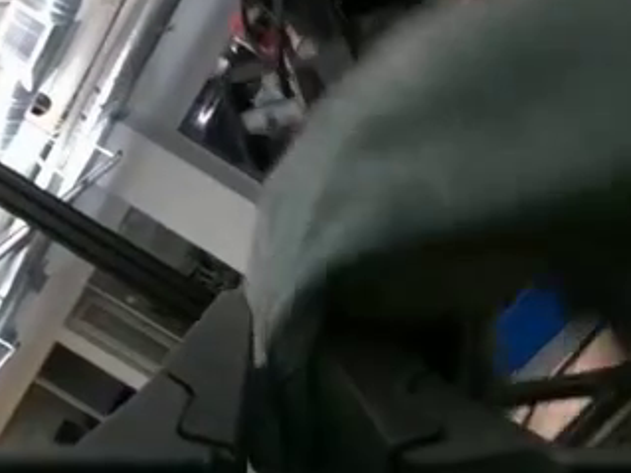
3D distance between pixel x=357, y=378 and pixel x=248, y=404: 13 millimetres.
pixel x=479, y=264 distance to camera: 94 millimetres.
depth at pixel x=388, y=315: 95 millimetres.
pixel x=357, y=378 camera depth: 75 millimetres.
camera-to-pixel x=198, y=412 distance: 64 millimetres.
